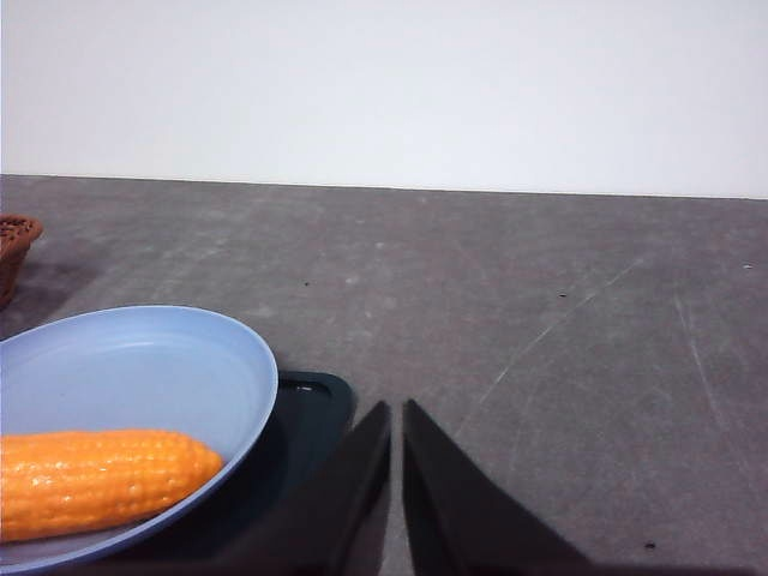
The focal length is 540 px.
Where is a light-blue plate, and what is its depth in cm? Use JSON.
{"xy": [190, 371], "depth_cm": 35.4}
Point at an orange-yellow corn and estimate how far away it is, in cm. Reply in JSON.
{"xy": [67, 483], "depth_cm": 23.2}
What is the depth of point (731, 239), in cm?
57.9
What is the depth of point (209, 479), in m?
0.256
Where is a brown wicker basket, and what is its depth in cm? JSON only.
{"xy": [19, 231], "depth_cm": 42.5}
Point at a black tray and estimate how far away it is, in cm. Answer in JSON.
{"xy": [310, 419], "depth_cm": 32.1}
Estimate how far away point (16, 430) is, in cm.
30.5
